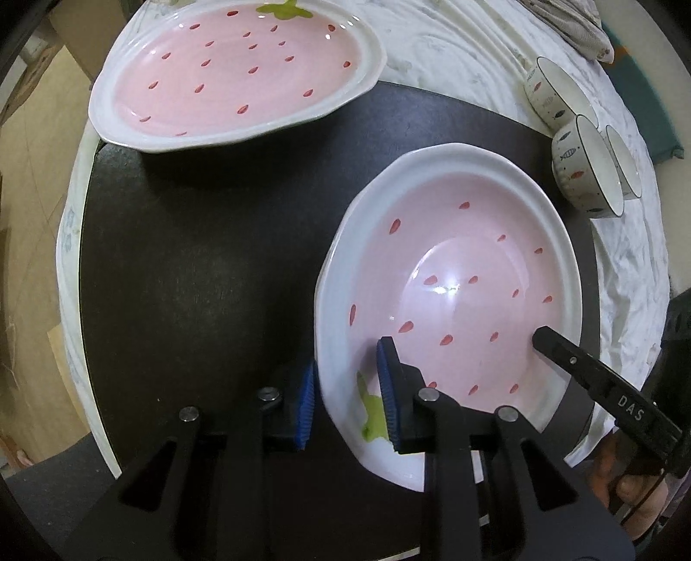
The actual distance between the pink strawberry plate seen at (454, 276) and the black round tabletop seen at (207, 258) is close to 13.5 centimetres.
The vector from the surface at (528, 408) to the surface at (346, 226) has a length of 17.4 centimetres.
From the camera's viewpoint, the farther of the surface at (232, 156) and the surface at (346, 226) is the surface at (232, 156).
Measured point to point, the surface at (244, 75) and the surface at (323, 436) are 23.0 centimetres apart.
Comparing the pink strawberry plate seen at (454, 276) with the black round tabletop seen at (207, 258), the nearer to the camera is the black round tabletop.
The distance between the lens and the surface at (528, 408) is 13.8 centimetres.
Along the camera's viewing axis, the surface at (323, 436) is 13.1 centimetres out.
The scene depth at the surface at (244, 75) is 12.9 centimetres.
